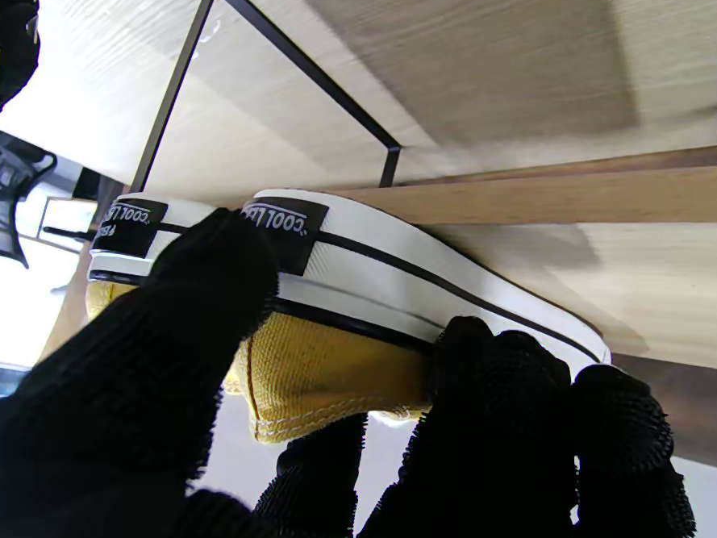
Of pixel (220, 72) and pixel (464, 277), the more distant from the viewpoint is pixel (220, 72).
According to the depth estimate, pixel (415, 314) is 12.0 centimetres from the camera.
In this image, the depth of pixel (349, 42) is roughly 30.9 centimetres.
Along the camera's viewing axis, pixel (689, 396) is 25.9 centimetres out.
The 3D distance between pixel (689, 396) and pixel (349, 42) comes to 32.3 centimetres.
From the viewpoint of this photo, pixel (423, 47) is 29.2 centimetres away.
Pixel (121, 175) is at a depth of 87.3 centimetres.
